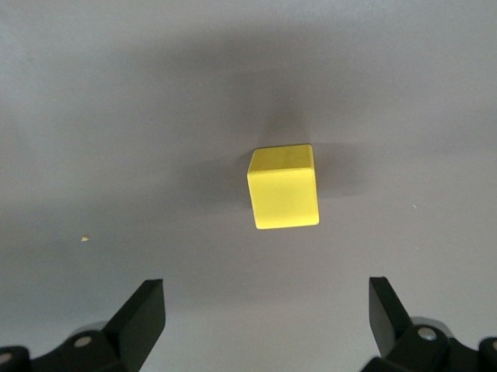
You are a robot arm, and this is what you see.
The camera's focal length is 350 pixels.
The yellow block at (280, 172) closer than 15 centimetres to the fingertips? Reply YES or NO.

YES

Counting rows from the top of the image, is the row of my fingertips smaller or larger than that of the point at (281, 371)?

smaller

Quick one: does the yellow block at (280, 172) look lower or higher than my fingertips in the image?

higher

